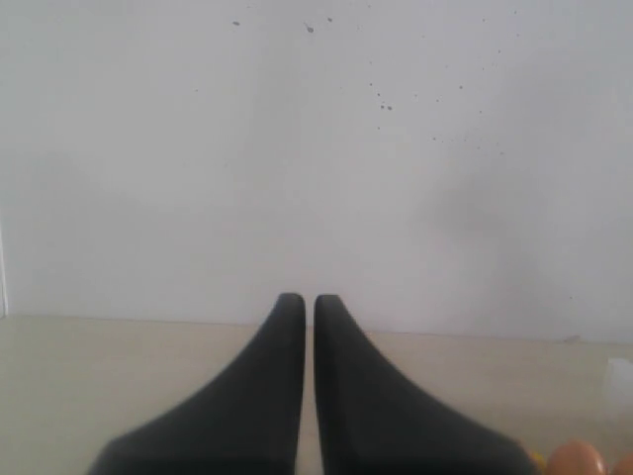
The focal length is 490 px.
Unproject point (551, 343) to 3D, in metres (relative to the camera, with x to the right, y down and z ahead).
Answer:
(0.322, 0.174, 0.668)

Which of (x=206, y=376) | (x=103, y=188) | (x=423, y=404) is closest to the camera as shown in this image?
(x=423, y=404)

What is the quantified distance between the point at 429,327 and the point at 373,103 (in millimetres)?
306

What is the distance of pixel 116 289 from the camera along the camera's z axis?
630 mm

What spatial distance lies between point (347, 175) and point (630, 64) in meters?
0.369

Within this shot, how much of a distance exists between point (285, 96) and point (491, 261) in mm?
341

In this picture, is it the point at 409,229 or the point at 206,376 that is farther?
the point at 409,229

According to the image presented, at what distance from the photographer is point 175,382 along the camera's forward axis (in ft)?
1.677

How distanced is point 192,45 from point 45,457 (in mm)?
440

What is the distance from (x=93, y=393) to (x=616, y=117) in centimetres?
67.6

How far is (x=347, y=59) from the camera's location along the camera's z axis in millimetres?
584

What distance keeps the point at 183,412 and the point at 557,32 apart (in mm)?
655

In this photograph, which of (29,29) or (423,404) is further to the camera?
(29,29)

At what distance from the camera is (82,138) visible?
1.935 ft

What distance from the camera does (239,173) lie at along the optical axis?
605 millimetres

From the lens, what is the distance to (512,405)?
52.4 cm

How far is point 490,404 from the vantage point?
1.713 feet

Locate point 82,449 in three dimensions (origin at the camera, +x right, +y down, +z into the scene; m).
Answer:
(-0.193, 0.195, 0.410)

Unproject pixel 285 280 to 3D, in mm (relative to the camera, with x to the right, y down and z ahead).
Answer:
(-38, 85, 636)

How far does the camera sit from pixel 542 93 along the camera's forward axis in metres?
0.602

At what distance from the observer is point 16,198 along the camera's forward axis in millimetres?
602

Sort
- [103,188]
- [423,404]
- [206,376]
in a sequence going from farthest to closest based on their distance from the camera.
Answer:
[103,188] > [206,376] > [423,404]
